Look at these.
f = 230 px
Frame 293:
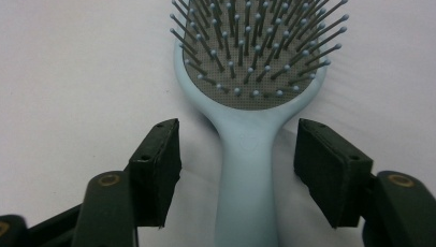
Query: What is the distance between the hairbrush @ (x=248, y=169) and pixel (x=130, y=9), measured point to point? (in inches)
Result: 4.8
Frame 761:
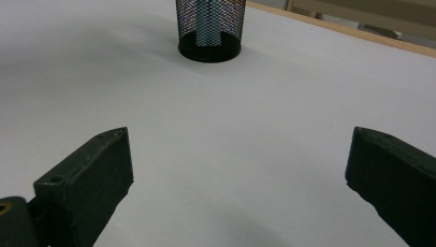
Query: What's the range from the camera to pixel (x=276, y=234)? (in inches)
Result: 5.6
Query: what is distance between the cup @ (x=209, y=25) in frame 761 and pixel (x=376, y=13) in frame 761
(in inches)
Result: 50.9
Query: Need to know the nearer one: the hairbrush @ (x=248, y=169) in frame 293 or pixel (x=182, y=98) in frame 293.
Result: hairbrush @ (x=248, y=169) in frame 293
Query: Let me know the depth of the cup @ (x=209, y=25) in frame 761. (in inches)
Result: 10.0
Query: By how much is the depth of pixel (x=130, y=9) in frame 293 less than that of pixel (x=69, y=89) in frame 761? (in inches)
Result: 3.8
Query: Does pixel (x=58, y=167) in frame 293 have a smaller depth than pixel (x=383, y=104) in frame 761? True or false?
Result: True
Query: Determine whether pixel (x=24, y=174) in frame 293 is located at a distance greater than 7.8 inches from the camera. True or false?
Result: False
